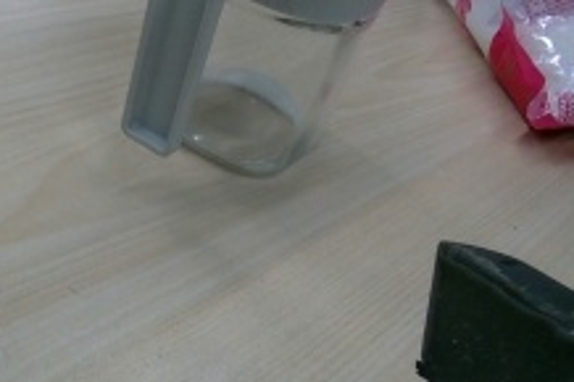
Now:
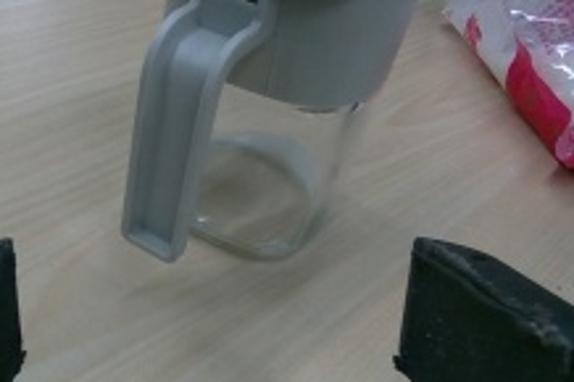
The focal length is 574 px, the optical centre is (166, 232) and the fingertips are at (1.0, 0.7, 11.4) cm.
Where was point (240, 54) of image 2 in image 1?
out of view
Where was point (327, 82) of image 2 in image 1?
out of view
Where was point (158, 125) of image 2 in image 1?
[167, 19]
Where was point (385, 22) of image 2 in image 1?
out of view
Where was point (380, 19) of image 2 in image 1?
out of view
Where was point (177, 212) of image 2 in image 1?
[176, 109]
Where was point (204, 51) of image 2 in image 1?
out of view
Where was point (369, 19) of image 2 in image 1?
out of view
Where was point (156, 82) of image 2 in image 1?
out of view
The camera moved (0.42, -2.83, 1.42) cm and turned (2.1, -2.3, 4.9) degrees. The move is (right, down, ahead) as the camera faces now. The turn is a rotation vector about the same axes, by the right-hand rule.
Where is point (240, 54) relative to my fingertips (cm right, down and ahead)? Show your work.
In image 1: out of view, so can't triangulate
Estimated depth ≈ 15.4 cm
Right of the camera = (x - centre x) × depth / focal length = (240 - 166) × 15.4 / 574 = 2.0 cm
Down from the camera = (y - centre y) × depth / focal length = (54 - 232) × 15.4 / 574 = -4.8 cm
Offset = (right, down, depth) - fingertips = (2.0, -4.8, 15.4) - (1.0, 0.7, 11.4) = (1.0, -5.5, 4.0) cm
If I closed now, would that point be between the fingertips? no
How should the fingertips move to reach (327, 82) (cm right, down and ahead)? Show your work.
In image 1: out of view, so can't triangulate
Estimated depth ≈ 16.7 cm
Right of the camera = (x - centre x) × depth / focal length = (327 - 166) × 16.7 / 574 = 4.7 cm
Down from the camera = (y - centre y) × depth / focal length = (82 - 232) × 16.7 / 574 = -4.4 cm
Offset = (right, down, depth) - fingertips = (4.7, -4.4, 16.7) - (1.0, 0.7, 11.4) = (3.7, -5.1, 5.3) cm
If I closed now, would that point be between the fingertips? no
